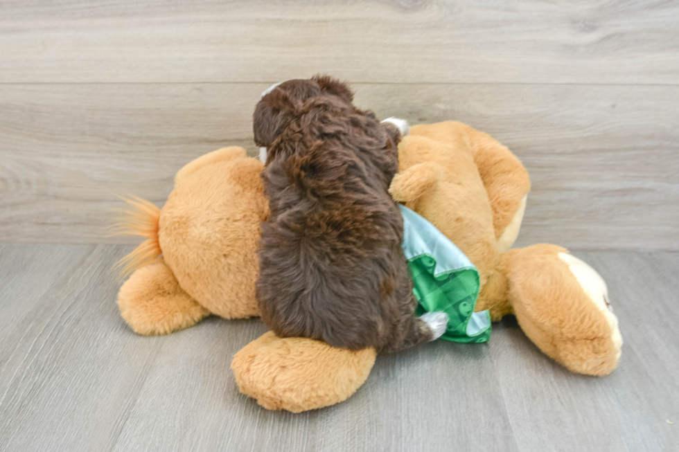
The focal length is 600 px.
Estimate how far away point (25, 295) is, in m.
0.707
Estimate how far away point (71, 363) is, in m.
0.602
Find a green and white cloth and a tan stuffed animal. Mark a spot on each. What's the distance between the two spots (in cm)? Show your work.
Green and white cloth: at (444, 280), depth ~ 57.1 cm
Tan stuffed animal: at (427, 187), depth ~ 56.1 cm
Offset in the image plane ~ 9.0 cm
Depth offset = 57.1 - 56.1 = 1.0 cm
Total distance = sqrt(offset in the image plane**2 + depth offset**2) = sqrt(9.0**2 + 1.0**2) = 9.1 cm
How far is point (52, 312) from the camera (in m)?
0.675
